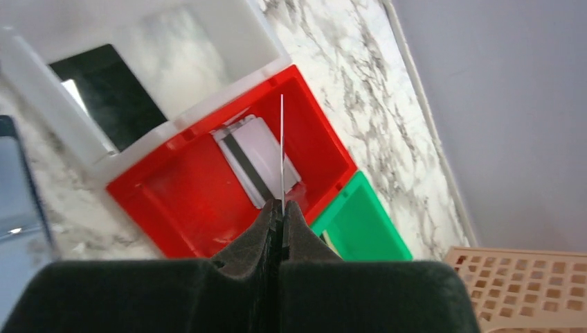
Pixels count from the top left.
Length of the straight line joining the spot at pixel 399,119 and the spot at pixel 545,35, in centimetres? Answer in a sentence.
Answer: As the crow flies, the spot at pixel 399,119 to the spot at pixel 545,35 is 21.9 centimetres.
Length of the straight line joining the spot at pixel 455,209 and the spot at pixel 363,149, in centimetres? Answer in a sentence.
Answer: As the crow flies, the spot at pixel 455,209 to the spot at pixel 363,149 is 25.3 centimetres.
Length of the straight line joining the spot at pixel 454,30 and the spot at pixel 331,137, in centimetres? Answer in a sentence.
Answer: As the crow flies, the spot at pixel 454,30 to the spot at pixel 331,137 is 36.3 centimetres.
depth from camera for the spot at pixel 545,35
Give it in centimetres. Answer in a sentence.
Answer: The distance between the lens and the spot at pixel 545,35 is 41.1 centimetres.
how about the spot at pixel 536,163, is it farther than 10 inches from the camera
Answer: yes
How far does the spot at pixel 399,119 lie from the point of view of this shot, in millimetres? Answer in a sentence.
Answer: The spot at pixel 399,119 lies at roughly 492 millimetres from the camera.
